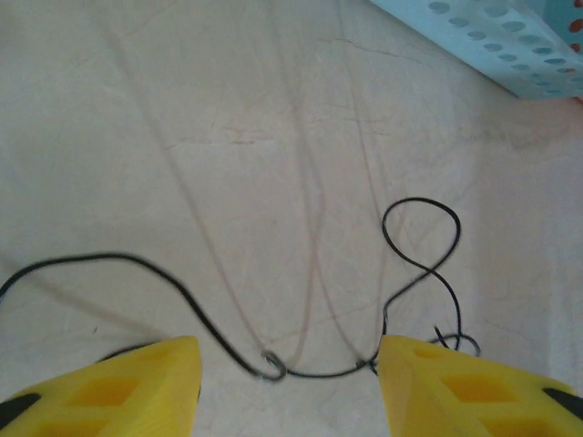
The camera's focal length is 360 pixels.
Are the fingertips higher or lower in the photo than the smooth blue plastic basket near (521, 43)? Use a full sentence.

In the photo, the fingertips appear lower than the smooth blue plastic basket near (521, 43).

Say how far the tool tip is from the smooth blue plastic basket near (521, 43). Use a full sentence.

From the end effector fingertips to the smooth blue plastic basket it is 16.6 cm.

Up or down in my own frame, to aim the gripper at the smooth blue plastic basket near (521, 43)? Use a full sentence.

For pointing at the smooth blue plastic basket near (521, 43), the required vertical shift in the gripper's frame is up.

